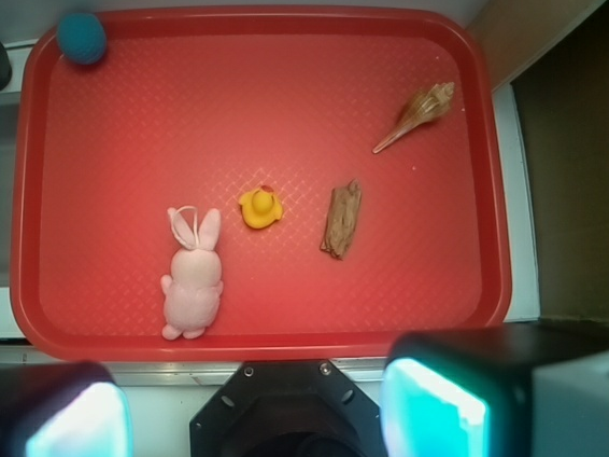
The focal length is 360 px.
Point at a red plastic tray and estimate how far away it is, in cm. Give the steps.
Position in the image: (405, 308)
Endpoints: (14, 183), (501, 183)
Size in the image = 501 - 14 = 487 px
Real size ≈ 40.5 cm
Depth = focal length · real size / size in the image = 360 · 40.5 / 487 = 29.9 cm
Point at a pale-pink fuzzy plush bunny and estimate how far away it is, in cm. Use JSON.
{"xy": [192, 278], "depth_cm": 25.1}
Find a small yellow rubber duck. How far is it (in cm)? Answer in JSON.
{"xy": [261, 206], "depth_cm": 27.6}
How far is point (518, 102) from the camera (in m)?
0.31
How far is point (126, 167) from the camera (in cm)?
29.7
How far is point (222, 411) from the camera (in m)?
0.25
